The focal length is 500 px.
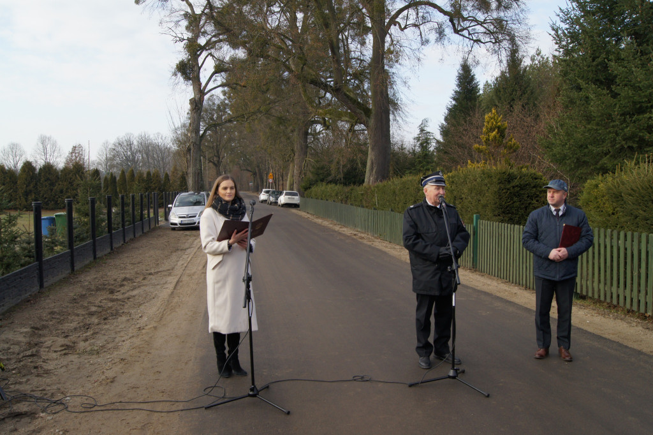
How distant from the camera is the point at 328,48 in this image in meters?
25.1

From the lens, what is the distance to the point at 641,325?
6.95 meters

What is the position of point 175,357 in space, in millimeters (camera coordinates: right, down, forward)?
(-1708, 1585, 5656)

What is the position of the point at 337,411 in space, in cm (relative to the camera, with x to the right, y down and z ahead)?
(9, 162, 416)

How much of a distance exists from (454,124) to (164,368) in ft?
117

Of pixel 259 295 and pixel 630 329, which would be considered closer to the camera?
pixel 630 329

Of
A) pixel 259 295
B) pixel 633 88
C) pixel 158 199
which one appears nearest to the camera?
pixel 259 295

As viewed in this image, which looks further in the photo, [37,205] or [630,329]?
[37,205]

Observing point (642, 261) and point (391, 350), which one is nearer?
point (391, 350)

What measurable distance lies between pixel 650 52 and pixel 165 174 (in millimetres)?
53115

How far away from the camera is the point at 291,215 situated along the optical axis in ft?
117

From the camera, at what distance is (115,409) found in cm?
431

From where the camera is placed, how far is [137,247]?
16.6m

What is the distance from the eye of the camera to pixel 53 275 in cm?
1001

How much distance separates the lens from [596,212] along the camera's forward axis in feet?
29.8

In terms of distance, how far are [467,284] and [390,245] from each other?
733 centimetres

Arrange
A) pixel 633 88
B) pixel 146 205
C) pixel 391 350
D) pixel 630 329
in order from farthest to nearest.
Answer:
pixel 146 205 → pixel 633 88 → pixel 630 329 → pixel 391 350

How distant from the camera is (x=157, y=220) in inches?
1060

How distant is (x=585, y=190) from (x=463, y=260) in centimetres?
396

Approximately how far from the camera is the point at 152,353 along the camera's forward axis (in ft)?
19.2

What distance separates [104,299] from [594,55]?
54.9 feet

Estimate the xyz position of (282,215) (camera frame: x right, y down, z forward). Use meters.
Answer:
(-3.00, -0.11, 34.31)

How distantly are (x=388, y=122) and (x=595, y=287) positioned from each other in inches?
734
